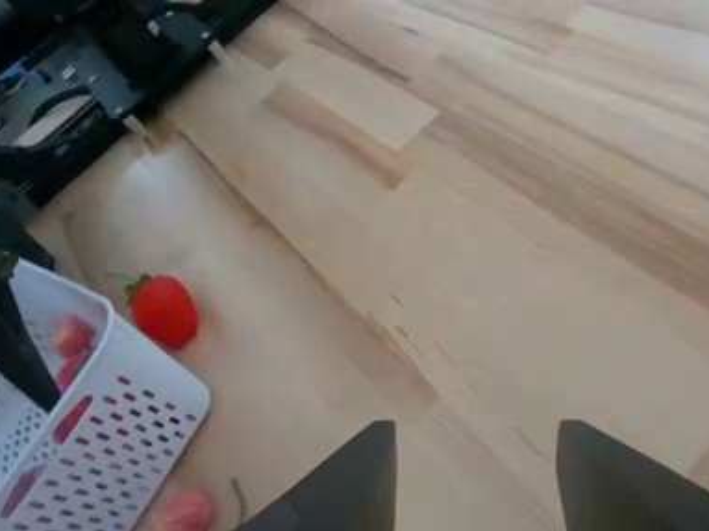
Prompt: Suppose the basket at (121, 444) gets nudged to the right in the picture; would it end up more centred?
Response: Yes.

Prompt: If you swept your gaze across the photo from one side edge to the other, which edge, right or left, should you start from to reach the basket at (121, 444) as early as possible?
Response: Left.

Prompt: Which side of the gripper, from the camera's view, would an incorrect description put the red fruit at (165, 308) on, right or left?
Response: Right.

